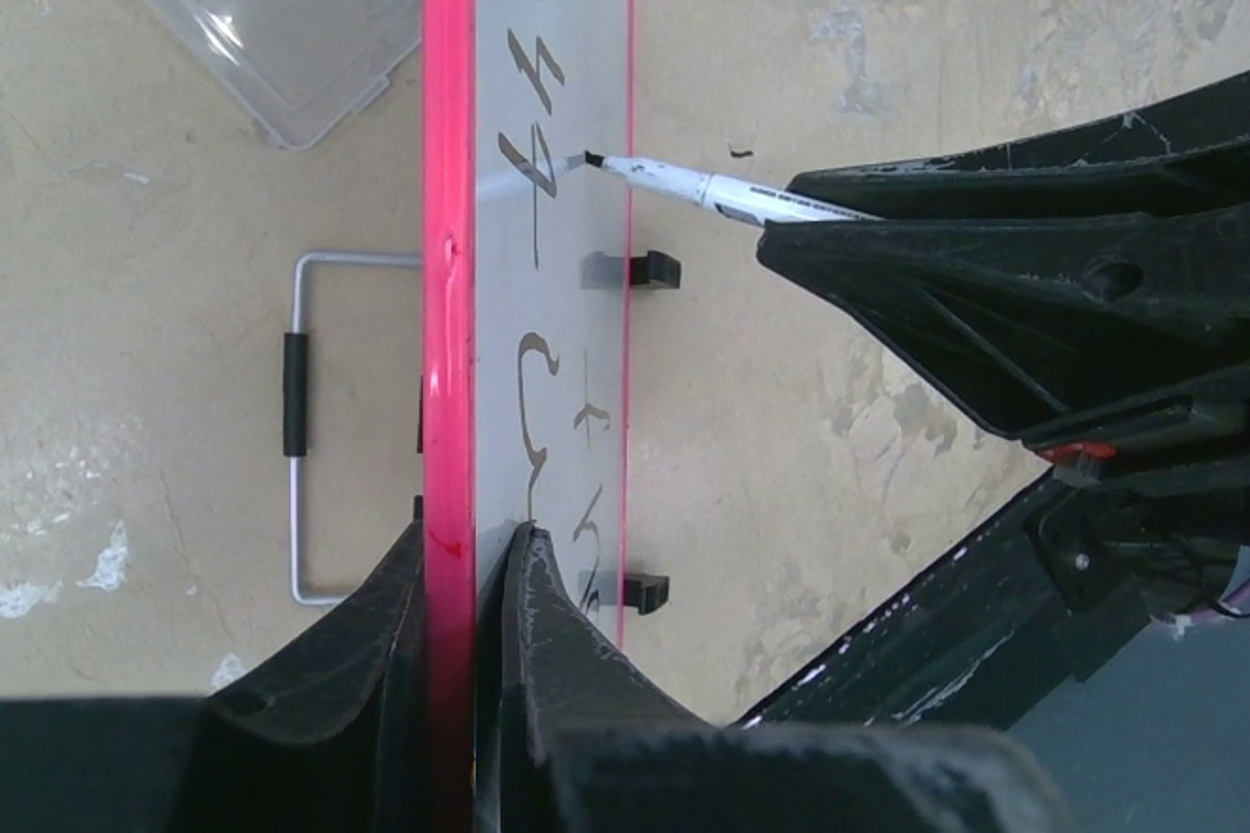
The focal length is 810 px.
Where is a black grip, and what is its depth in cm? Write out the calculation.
Location: (295, 401)
Endpoints: (296, 333), (296, 456)
Apparent size = 456 − 333 = 123 px
True size ≈ 5.3 cm
Distance from the camera = focal length × true size / apparent size = 810 × 5.3 / 123 = 34.9 cm
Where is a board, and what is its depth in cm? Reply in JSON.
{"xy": [452, 231], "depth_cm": 10.3}
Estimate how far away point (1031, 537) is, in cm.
47.0
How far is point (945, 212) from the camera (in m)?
0.178
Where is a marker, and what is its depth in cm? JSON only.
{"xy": [688, 186], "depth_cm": 20.8}
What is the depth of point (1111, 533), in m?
0.481
